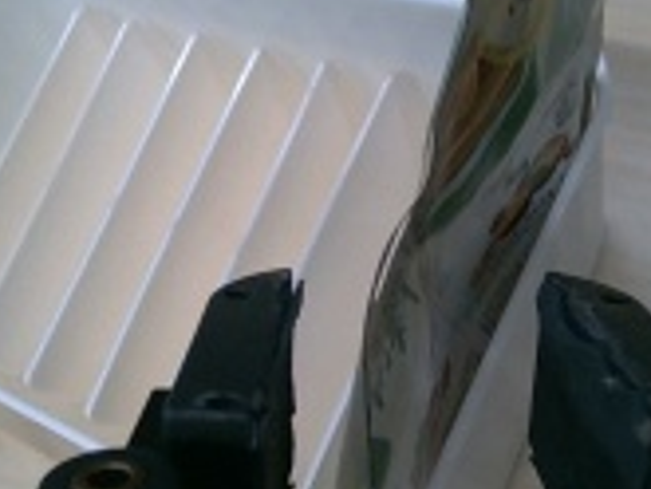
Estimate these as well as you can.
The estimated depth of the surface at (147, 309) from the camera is 251 mm.
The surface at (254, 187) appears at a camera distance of 264 mm.
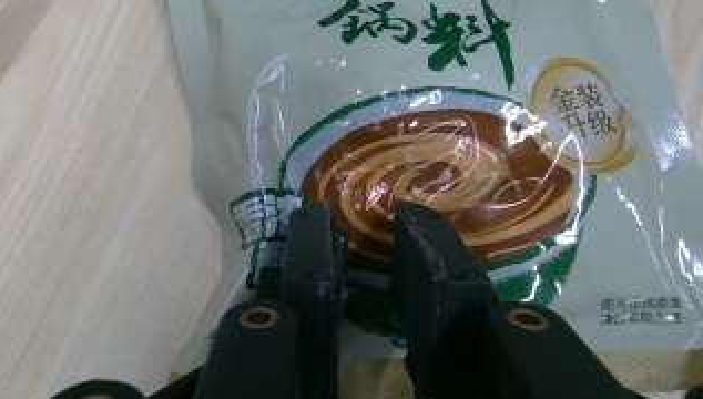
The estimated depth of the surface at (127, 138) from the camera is 123 mm.
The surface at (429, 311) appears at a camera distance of 72 mm.
